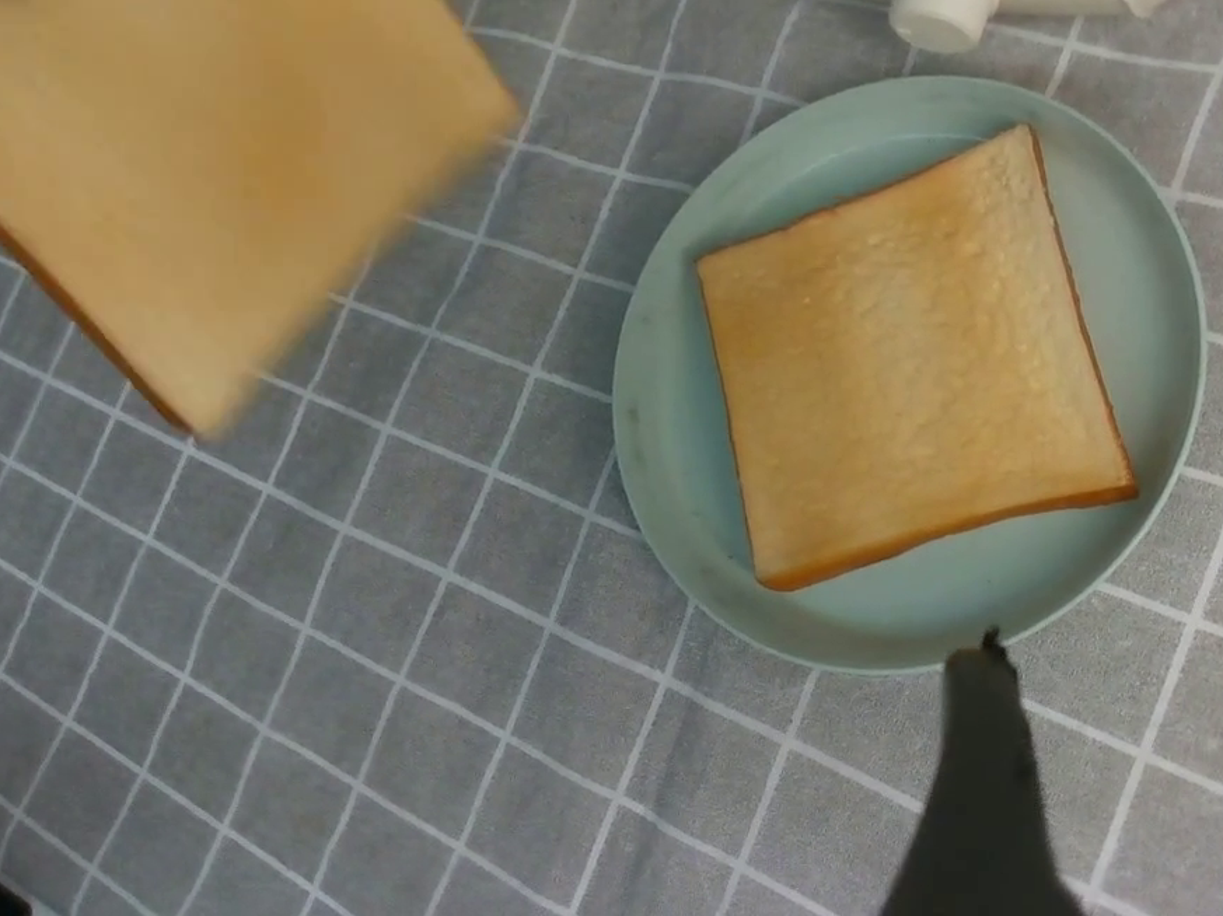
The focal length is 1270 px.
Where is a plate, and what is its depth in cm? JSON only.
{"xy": [881, 619], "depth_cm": 38.5}
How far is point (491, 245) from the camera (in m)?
0.49
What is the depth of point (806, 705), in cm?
39.1
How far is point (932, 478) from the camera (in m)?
0.37
